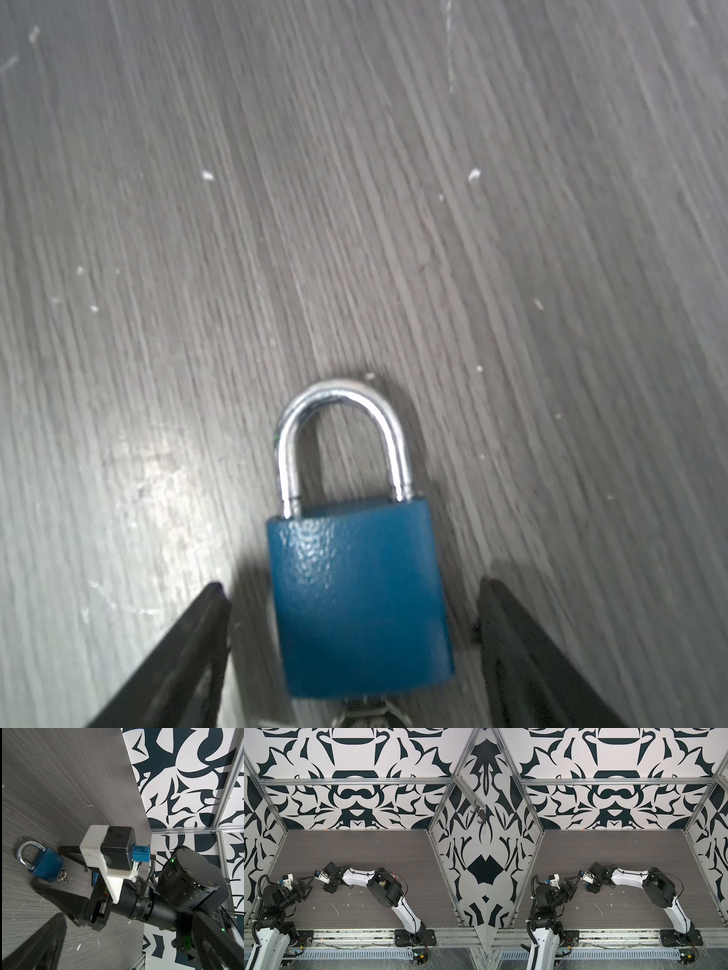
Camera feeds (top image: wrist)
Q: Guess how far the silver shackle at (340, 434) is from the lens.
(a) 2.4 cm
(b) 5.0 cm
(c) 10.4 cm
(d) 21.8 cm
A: c
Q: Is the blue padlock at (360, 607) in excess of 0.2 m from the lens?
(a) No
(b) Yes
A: a
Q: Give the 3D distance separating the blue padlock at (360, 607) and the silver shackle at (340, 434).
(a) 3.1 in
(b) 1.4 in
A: b
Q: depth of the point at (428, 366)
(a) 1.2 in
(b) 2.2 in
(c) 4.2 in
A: c
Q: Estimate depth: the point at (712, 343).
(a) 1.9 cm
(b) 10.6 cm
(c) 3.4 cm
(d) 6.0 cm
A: b
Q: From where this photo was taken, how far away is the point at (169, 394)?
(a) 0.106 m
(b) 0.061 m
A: a
